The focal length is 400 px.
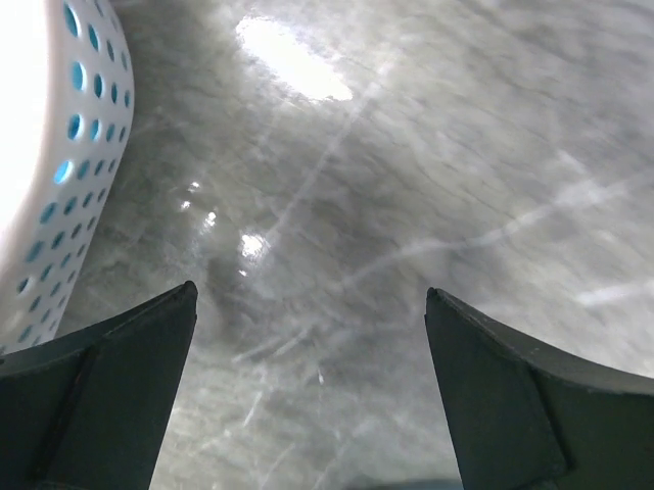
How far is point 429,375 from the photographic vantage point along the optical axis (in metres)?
0.177

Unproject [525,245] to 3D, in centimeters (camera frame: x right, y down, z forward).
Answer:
(8.1, -0.1, 16.0)

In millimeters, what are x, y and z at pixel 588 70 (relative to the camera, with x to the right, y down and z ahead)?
(95, -64, 142)

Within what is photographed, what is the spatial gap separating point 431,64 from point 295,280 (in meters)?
0.096

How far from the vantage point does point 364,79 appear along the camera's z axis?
14.3 centimetres

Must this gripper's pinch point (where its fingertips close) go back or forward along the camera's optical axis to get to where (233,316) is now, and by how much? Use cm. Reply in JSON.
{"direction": "forward", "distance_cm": 1.9}

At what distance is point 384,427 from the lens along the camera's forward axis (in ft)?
0.604

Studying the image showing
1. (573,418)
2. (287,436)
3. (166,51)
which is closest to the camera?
(573,418)

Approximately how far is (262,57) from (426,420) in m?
0.168

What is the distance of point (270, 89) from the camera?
144 mm

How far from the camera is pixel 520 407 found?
0.250 feet

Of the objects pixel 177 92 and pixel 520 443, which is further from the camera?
pixel 177 92

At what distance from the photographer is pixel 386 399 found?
0.590ft

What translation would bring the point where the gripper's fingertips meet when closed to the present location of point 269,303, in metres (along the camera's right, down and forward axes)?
(-0.018, 0.006, 0.018)

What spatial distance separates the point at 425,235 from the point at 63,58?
128 millimetres

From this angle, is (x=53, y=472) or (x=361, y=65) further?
(x=361, y=65)

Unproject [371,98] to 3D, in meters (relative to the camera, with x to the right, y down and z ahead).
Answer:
(0.017, -0.054, 0.145)

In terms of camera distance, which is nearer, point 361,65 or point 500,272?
point 361,65

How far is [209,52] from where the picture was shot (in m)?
0.141

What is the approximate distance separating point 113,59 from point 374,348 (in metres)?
0.142

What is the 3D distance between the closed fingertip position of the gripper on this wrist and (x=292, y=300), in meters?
0.019

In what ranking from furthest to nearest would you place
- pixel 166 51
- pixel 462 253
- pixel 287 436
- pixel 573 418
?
pixel 287 436
pixel 462 253
pixel 166 51
pixel 573 418

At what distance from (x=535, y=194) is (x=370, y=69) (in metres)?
0.079

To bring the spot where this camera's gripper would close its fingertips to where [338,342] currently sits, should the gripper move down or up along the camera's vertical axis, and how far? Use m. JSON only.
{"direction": "down", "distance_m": 0.023}

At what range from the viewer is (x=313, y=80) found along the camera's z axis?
143mm

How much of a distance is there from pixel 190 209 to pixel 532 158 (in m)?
0.133

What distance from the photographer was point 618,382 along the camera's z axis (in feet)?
0.209
